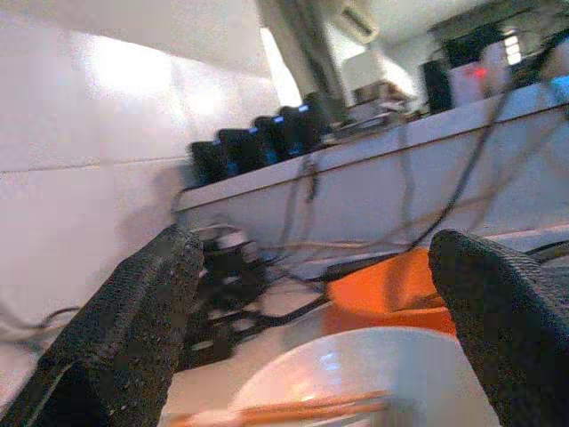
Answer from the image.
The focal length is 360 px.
| distant one of pixel (218,295), pixel (173,90) | Pixel (173,90) |
| pixel (516,29) z-depth | 19.6 inches |
| pixel (404,122)-pixel (319,181) closer to camera | Pixel (404,122) |
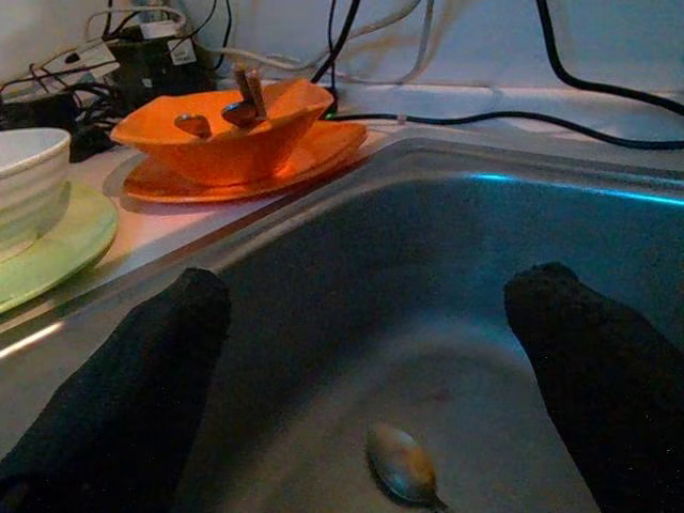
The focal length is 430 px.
| distant one of pixel (456,410), pixel (255,16) | Pixel (255,16) |
| pixel (647,249) z-depth | 11.3 inches |
| pixel (418,359)-pixel (419,473) closer to camera | Pixel (419,473) |
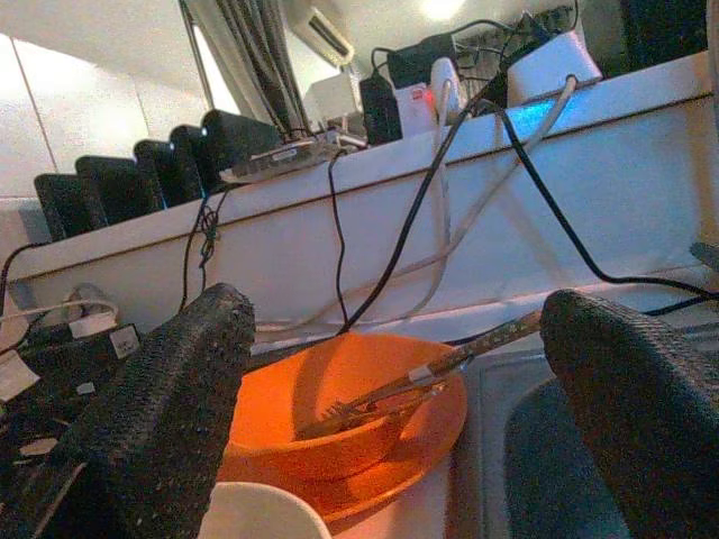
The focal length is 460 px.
| distant one of pixel (233,395), pixel (55,171) | Pixel (55,171) |
| pixel (146,219) z-depth | 22.6 inches |
| pixel (621,179)-pixel (593,404) closer to camera | Pixel (593,404) |
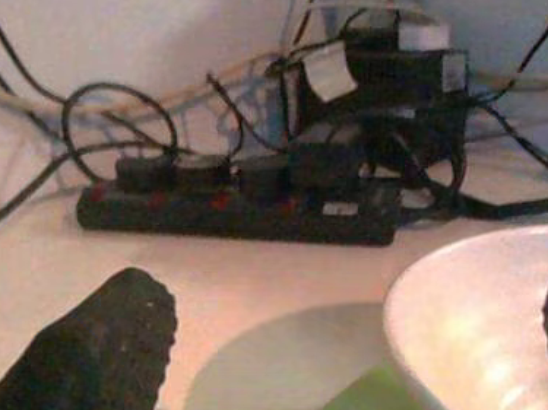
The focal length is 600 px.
| distant one of pixel (487,375), pixel (306,359) | Pixel (306,359) |
| pixel (361,99) z-depth | 22.3 inches |
| pixel (265,60)-pixel (50,152) closer to camera | Pixel (50,152) |
